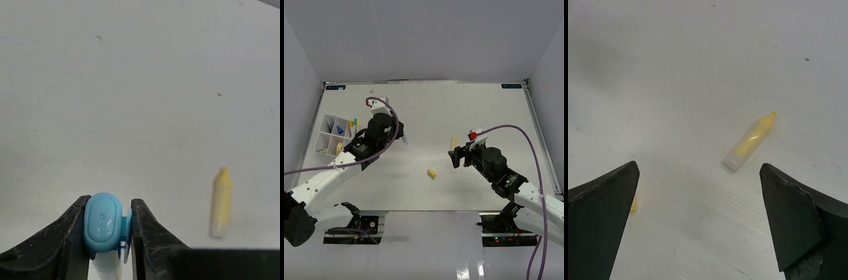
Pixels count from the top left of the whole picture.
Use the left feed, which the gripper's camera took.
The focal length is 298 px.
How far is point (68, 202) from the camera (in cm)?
34.9
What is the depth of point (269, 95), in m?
0.515
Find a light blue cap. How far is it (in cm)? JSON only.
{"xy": [102, 224], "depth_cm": 11.9}
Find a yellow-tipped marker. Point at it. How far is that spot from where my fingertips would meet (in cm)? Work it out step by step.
Where the fingertips would meet: at (111, 204), depth: about 14.9 cm
Yellow-tipped marker: at (219, 202), depth: about 41.8 cm
Ahead = object depth - fingertip depth = 41.8 - 14.9 = 26.9 cm
Right of the fingertips: about 14.3 cm
Down from the fingertips: about 2.8 cm
Total distance = sqrt(ahead^2 + right^2 + down^2) = sqrt(26.9^2 + 14.3^2 + 2.8^2) = 30.6 cm
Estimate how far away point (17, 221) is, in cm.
32.4
